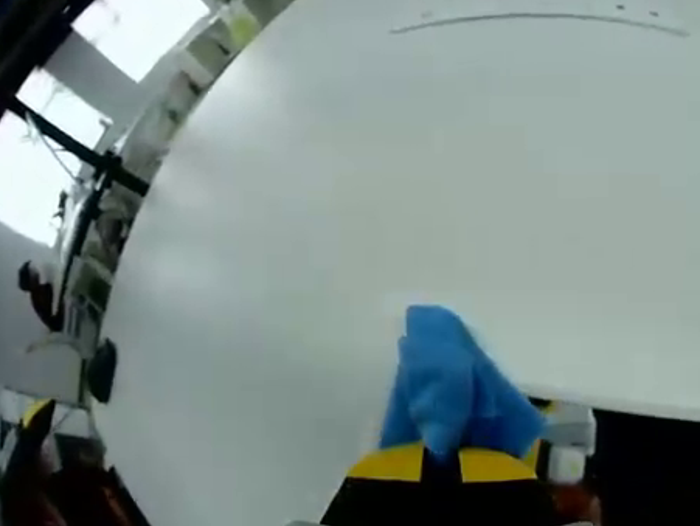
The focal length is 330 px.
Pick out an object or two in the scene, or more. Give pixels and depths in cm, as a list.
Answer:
- blue cleaning cloth (446,376): 10.0 cm

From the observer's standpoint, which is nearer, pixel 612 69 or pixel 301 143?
pixel 612 69

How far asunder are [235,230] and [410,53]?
0.219 m

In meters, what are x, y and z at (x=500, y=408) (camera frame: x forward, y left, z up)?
(0.093, -0.049, -0.049)

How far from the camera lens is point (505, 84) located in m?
0.183

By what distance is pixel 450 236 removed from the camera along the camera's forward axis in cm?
15.9

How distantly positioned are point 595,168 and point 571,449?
13.7 centimetres

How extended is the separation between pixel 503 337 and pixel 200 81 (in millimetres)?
4974

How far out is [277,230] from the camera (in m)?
0.237

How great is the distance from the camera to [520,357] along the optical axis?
119 millimetres

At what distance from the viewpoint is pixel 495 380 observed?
99 mm

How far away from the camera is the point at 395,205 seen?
0.611 ft

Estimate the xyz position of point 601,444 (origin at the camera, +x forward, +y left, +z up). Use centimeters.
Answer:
(8.3, -9.3, -7.0)

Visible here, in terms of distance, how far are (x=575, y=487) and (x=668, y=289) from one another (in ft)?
0.312

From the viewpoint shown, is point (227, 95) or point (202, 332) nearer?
point (202, 332)

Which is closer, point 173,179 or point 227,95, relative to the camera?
point 173,179

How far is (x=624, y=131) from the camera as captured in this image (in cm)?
12.6

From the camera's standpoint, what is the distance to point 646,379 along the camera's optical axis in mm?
84
